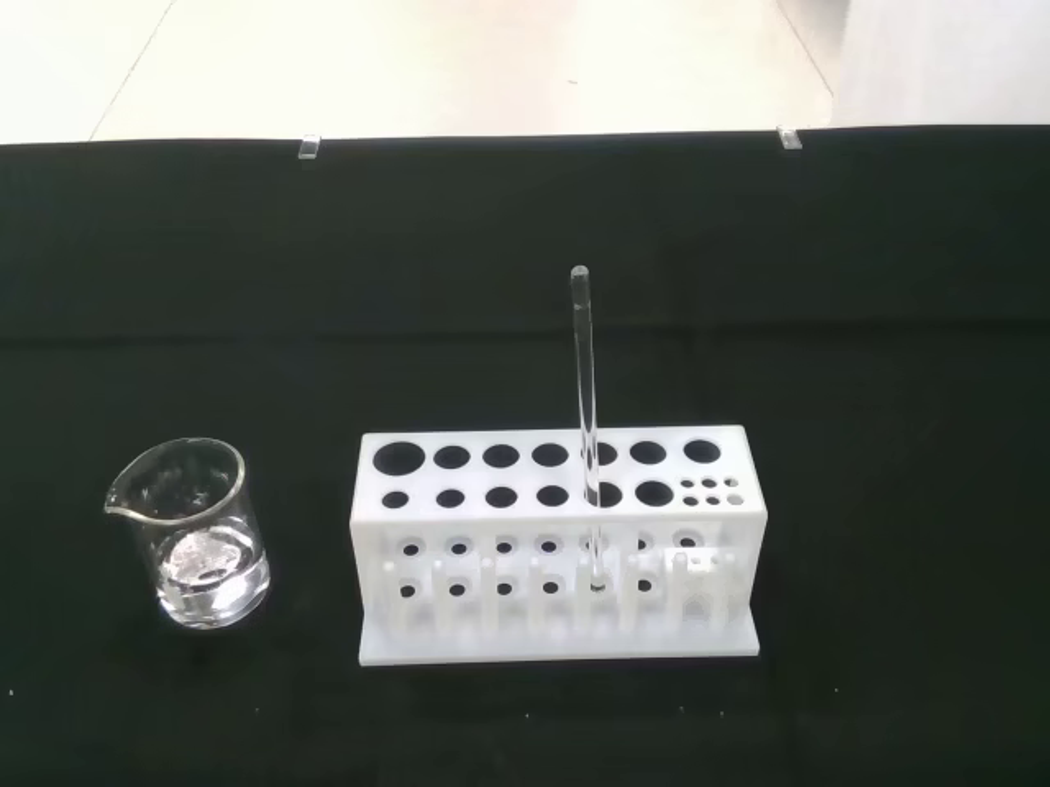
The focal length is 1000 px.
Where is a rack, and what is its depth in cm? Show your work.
Position in the image: (558, 574)
Edge pixels: (354, 549), (762, 539)
Apparent size = √((762 − 354)² + (549 − 539)²) = 408 px
Physical size ≈ 22.7 cm
Distance = focal length × physical size / apparent size = 1000 × 22.7 / 408 = 55.6 cm
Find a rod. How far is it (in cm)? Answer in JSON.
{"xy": [583, 377], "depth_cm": 48.4}
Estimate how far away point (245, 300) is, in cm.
83.7
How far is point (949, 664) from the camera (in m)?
0.575
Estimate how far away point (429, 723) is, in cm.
54.7
